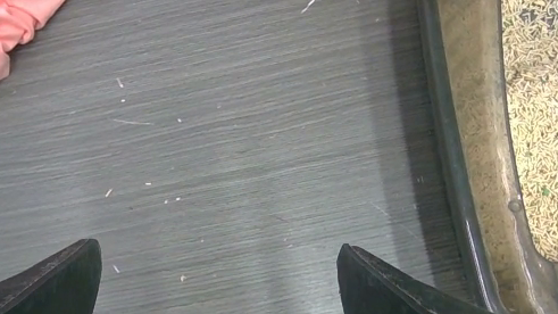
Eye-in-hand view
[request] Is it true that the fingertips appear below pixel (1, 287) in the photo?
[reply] no
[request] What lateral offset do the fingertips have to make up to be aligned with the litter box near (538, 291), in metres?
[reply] right by 0.187 metres
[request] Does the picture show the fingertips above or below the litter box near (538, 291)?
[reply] above
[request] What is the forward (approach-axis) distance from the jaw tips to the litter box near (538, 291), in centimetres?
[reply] 4.2 centimetres
